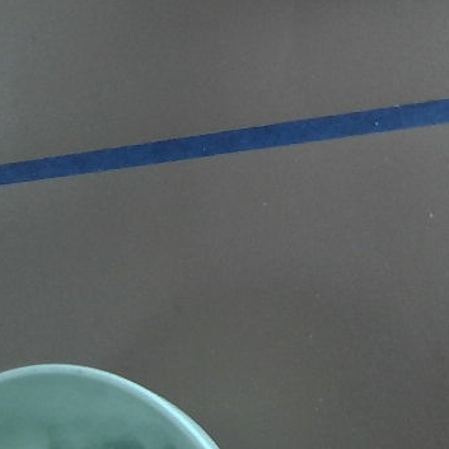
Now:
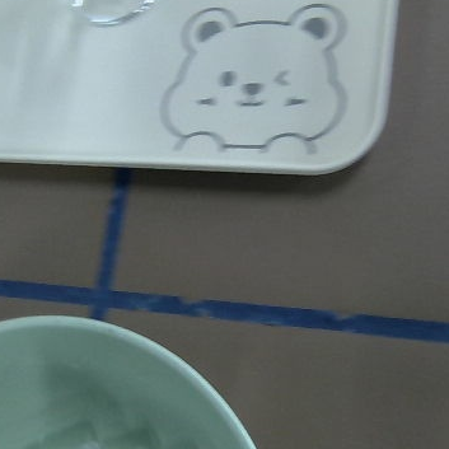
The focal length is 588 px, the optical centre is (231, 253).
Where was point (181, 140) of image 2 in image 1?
out of view
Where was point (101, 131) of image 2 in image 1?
out of view
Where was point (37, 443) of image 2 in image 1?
out of view
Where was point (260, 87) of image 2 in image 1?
out of view
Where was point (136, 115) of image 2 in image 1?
out of view
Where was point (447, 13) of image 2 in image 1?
out of view
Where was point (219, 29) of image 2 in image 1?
out of view
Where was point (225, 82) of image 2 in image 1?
out of view
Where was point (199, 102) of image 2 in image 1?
out of view
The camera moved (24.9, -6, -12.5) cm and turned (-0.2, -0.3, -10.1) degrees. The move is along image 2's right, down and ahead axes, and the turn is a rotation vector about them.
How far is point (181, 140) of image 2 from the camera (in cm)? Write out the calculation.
Match in image 1: out of view, so can't triangulate
Estimated depth ≈ 33.7 cm
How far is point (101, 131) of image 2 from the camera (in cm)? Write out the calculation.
Match in image 1: out of view, so can't triangulate
Estimated depth ≈ 35.0 cm
